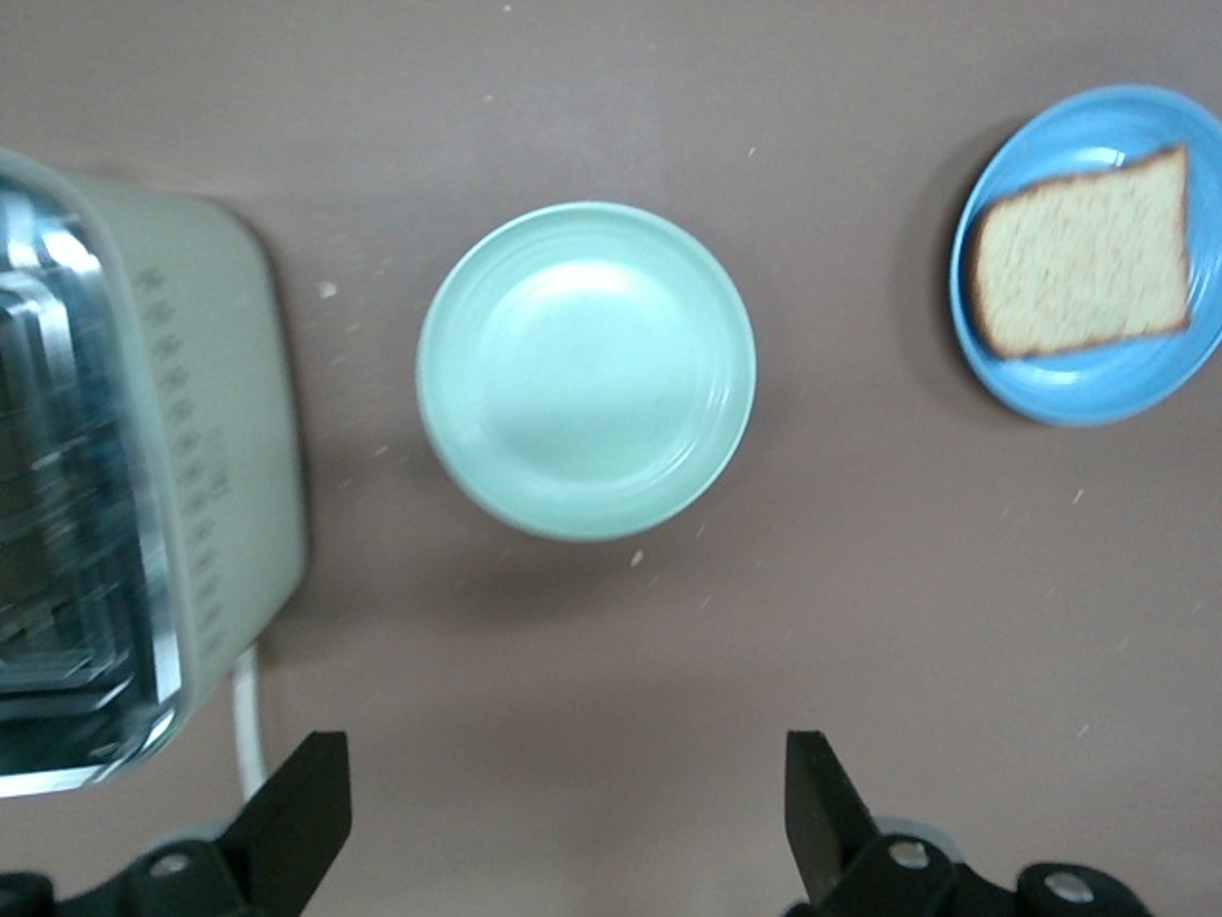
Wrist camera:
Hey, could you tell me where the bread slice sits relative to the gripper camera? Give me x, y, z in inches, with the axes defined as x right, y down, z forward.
(11.2, -5.1, 17.8)
